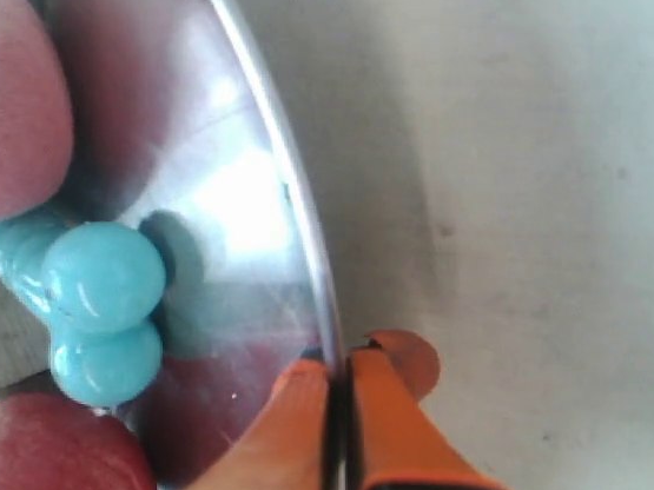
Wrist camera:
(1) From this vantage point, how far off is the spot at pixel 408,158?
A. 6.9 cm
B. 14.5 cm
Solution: B
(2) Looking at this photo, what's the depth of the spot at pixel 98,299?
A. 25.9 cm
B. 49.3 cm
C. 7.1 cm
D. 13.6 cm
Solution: D
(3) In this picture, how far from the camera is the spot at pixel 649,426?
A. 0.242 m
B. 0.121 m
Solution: B
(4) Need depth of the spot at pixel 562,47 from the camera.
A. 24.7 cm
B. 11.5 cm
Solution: B
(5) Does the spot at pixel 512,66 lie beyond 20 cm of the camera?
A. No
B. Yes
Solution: A
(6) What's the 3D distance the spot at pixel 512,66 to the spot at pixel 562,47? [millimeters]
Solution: 11 mm
